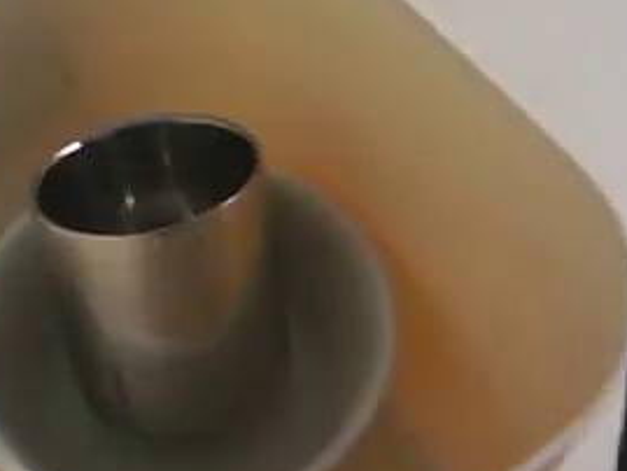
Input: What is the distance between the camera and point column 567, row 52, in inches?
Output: 20 in.
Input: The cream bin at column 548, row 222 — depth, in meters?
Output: 0.28 m.
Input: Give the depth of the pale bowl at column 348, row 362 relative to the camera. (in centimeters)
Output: 34 cm.
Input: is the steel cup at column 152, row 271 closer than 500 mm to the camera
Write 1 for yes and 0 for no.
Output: 1
